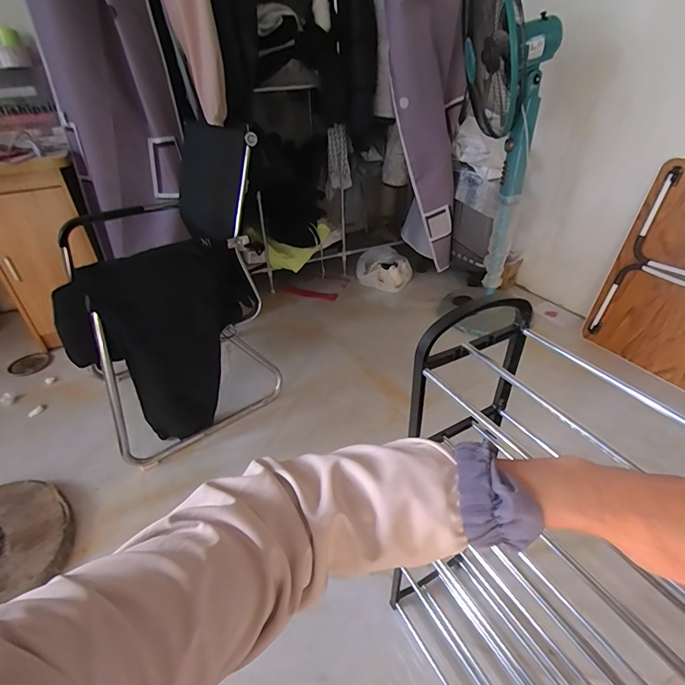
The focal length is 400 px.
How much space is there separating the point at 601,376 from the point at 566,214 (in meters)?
0.822

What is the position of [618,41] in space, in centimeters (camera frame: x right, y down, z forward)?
(100.6, -109.8, 145.2)

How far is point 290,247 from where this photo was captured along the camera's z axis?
76.71 inches

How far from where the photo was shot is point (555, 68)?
164.0 centimetres

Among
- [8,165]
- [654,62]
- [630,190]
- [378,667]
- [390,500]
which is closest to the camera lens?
[390,500]

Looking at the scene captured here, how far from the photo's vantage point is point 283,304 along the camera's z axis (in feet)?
6.305

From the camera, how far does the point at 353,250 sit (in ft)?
7.088

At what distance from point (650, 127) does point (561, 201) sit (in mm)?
388

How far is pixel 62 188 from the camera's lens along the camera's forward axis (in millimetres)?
1357

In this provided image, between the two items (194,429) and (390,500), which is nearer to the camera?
(390,500)

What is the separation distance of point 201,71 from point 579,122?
1.515 m

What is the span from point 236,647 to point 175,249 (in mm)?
898

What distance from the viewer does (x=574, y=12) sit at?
1521mm

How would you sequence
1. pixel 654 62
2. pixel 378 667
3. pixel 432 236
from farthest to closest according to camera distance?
pixel 432 236, pixel 654 62, pixel 378 667

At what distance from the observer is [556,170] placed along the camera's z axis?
1.762 metres

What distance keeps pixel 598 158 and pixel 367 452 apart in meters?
1.846

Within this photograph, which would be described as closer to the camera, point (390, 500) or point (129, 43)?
point (390, 500)

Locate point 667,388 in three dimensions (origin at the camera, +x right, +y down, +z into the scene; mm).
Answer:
(1151, 163, 1407)

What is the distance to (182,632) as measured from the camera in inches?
8.00

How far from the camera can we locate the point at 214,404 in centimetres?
128.6

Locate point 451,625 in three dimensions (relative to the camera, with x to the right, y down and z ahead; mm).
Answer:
(232, 603, 846)

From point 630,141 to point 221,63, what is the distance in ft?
5.142

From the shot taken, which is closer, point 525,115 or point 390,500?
point 390,500
